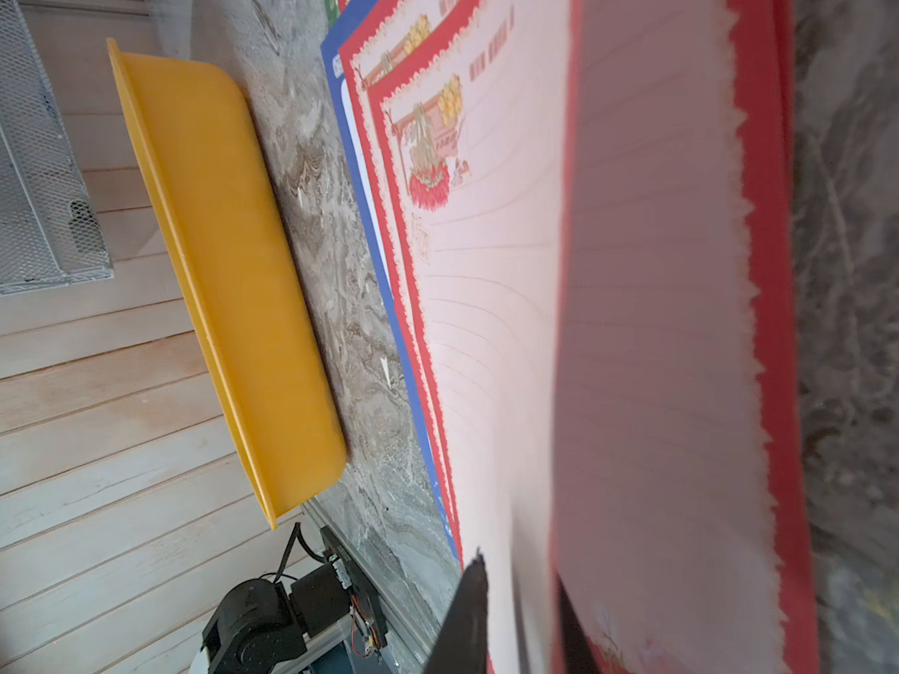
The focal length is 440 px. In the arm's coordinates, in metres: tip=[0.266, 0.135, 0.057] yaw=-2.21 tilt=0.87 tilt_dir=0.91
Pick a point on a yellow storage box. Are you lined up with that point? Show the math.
Yellow storage box: at (184, 106)
Where the gripper would land if it went straight down: (648, 481)
Offset right in the image ≈ -0.342 m
Offset up in the image ≈ 0.090 m
Image right, in the arm's axes = (cos(yaw), sin(yaw)) = (cos(-2.21), sin(-2.21)) = (-0.597, -0.803)
Image up, in the arm's axes = (-sin(yaw), cos(yaw)) = (0.803, -0.597)
Move = offset right × image right + offset up × image up = -0.342 × (-0.597, -0.803) + 0.090 × (0.803, -0.597) = (0.276, 0.221) m
New position = tip + move = (0.266, 0.135) + (0.276, 0.221) = (0.542, 0.356) m
Distance to move = √(0.276² + 0.221²) = 0.354 m
Lined up (within 0.02 m)? 0.354 ≥ 0.02, so no
